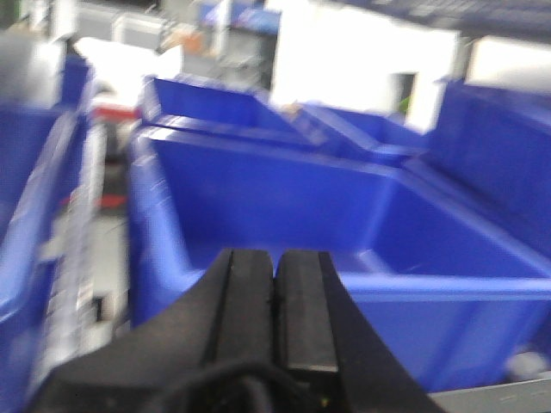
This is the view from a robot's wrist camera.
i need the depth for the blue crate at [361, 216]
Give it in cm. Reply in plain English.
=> It's roughly 77.1 centimetres from the lens.
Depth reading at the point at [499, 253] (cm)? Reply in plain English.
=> It's about 57.0 centimetres away.
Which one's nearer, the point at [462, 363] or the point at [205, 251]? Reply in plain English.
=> Looks like the point at [462, 363].
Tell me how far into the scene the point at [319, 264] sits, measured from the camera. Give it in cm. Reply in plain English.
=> Around 11.3 centimetres.
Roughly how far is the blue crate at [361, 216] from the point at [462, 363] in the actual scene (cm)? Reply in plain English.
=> They're about 32.5 centimetres apart.
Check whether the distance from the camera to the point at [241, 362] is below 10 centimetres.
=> yes
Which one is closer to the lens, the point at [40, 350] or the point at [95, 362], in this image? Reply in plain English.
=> It looks like the point at [95, 362] is nearer.
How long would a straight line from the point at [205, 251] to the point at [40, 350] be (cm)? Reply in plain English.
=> About 28.5 centimetres.
